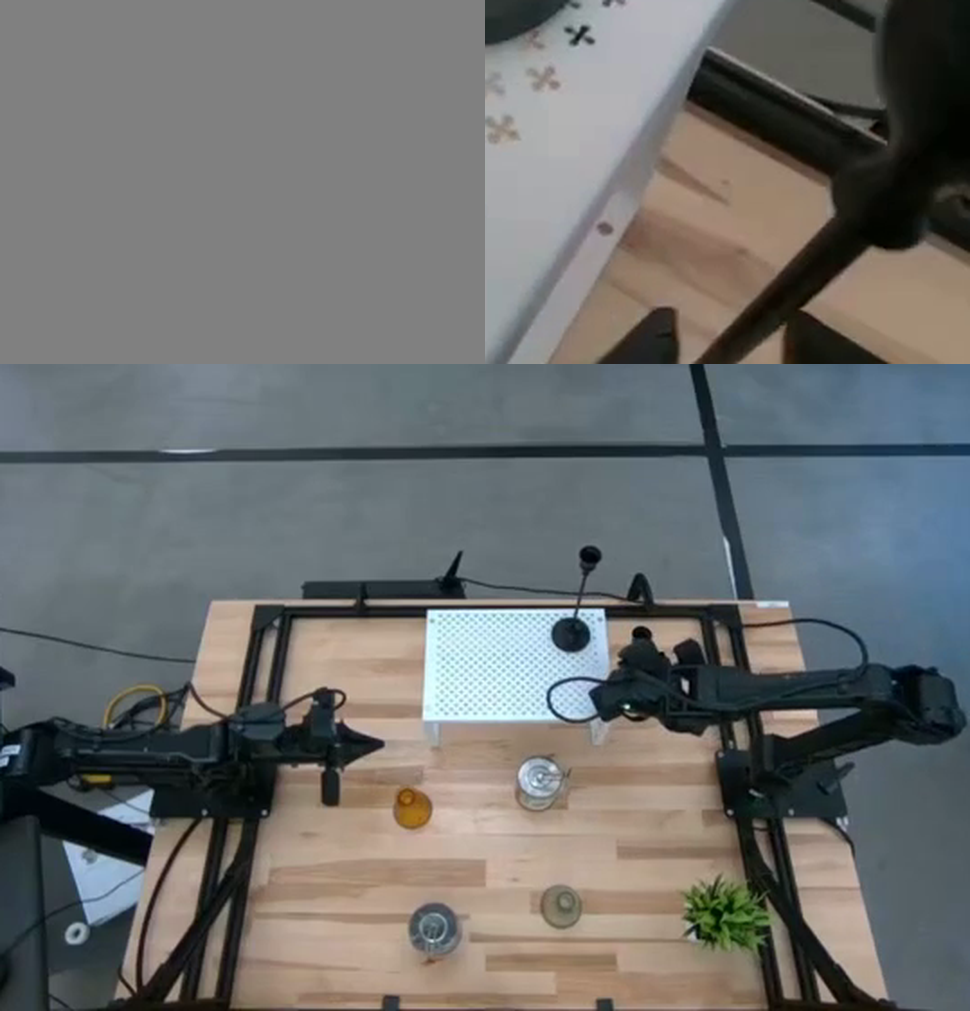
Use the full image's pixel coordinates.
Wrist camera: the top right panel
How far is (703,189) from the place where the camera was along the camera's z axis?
11.84 inches

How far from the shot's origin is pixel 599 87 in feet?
0.441

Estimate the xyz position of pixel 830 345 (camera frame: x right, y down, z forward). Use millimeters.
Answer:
(14, 23, 87)

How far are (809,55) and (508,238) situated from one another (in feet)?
5.462

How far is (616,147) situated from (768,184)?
192mm

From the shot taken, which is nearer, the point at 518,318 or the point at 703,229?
the point at 518,318

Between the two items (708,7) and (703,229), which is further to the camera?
(703,229)

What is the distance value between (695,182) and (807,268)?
21.8 cm

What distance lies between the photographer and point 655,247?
0.275 m

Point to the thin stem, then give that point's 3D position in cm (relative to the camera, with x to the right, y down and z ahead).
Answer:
[772, 301], at (0.7, 1.8, 9.4)

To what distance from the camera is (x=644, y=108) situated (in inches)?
5.33

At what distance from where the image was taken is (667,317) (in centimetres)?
9.9

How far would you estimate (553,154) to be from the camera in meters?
0.121

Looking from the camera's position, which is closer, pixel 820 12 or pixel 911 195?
pixel 911 195

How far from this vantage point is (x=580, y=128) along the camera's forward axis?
0.417 feet

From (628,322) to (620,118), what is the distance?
139 millimetres

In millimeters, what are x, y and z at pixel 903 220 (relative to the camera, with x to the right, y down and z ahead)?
(19, 4, 71)

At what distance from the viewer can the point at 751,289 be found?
27.8cm
